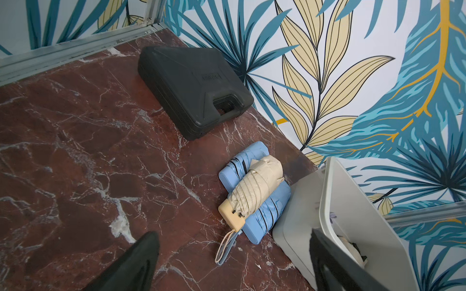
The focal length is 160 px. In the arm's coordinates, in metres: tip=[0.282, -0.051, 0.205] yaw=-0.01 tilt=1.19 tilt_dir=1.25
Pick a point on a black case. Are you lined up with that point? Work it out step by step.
Black case: pixel (203, 95)
Spot straight below the gripper: (144, 255)
Offset right in the picture ≈ 0.022 m
Offset up in the picture ≈ 0.263 m
Picture right, in the arm's axes = (cos(yaw), sin(yaw)) = (cos(-0.01), sin(-0.01)) = (1.000, -0.010)
Picture up, in the arm's axes = (-sin(yaw), cos(yaw)) = (0.010, 1.000)
Move = offset right · picture right + offset up · picture up = 0.022 · (1.000, -0.010) + 0.263 · (0.010, 1.000) = (0.025, 0.263) m
Goal = tip + move = (0.282, -0.051) + (0.025, 0.263) = (0.307, 0.212) m
Length of the move = √(0.025² + 0.263²) = 0.264 m
Lined up (within 0.02 m)? 0.264 ≥ 0.02, so no
